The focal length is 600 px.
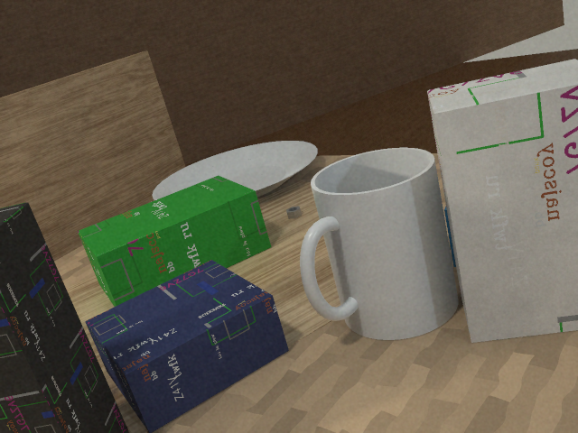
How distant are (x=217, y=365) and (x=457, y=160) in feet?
0.696

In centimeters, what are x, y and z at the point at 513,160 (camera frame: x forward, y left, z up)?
(35.2, -13.1, 3.3)

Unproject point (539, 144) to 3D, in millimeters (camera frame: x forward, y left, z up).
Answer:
(346, -144, 41)

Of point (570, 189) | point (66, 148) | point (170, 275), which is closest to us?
point (570, 189)

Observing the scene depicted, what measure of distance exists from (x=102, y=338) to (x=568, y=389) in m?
0.308

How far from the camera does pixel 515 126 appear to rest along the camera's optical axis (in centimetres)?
34.4

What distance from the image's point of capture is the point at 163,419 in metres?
0.404

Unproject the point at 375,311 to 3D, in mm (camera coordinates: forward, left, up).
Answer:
(426, -61, -67)

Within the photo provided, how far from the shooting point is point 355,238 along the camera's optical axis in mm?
406

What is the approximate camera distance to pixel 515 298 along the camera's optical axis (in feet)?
1.272

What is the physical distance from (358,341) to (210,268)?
0.454 ft

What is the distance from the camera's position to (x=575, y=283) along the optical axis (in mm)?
378

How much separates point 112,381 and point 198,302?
9.9cm

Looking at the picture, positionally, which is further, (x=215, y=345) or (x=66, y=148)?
(x=66, y=148)

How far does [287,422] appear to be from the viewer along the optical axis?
37.9cm

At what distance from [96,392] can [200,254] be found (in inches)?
9.58

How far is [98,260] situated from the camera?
21.58 inches

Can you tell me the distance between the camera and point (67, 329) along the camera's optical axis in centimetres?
34.6

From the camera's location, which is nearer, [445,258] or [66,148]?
[445,258]

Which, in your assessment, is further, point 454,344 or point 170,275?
point 170,275

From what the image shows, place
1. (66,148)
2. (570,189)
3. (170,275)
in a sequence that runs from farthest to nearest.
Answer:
1. (66,148)
2. (170,275)
3. (570,189)

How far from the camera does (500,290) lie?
0.387 meters

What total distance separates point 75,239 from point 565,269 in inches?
30.58
